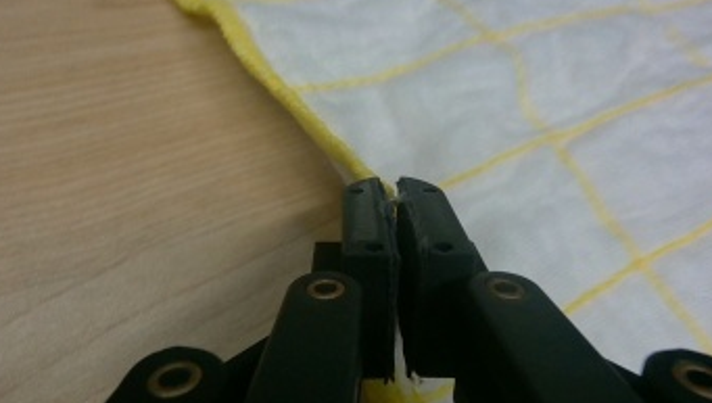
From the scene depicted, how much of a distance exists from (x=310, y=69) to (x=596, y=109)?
0.101m

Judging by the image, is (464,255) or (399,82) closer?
(464,255)

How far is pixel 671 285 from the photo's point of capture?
5.08 inches

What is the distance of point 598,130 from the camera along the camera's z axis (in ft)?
0.512

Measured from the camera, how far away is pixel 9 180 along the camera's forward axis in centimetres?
11.1

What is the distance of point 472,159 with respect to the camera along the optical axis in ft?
0.459

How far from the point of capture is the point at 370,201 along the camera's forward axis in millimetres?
94

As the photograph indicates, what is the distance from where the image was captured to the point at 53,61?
0.131 m

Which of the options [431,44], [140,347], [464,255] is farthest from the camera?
[431,44]

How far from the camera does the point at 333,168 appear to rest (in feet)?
0.423

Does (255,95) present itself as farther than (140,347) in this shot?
Yes

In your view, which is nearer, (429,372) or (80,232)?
(429,372)

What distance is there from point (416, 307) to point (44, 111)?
0.376 feet

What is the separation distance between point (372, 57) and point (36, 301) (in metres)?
0.119

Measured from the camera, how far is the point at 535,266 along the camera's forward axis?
4.91 inches

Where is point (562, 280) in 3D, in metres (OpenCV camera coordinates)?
(0.056, 0.022, 0.124)

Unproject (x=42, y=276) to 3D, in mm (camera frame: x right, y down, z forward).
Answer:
(-71, 17, 101)

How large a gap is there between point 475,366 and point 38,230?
10.2 centimetres

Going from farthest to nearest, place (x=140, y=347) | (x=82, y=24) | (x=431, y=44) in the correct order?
1. (x=431, y=44)
2. (x=82, y=24)
3. (x=140, y=347)

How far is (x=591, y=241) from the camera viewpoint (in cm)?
13.2

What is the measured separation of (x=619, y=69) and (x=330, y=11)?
0.112 metres

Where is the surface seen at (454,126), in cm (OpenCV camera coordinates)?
(3.1, -2.4, 14.6)
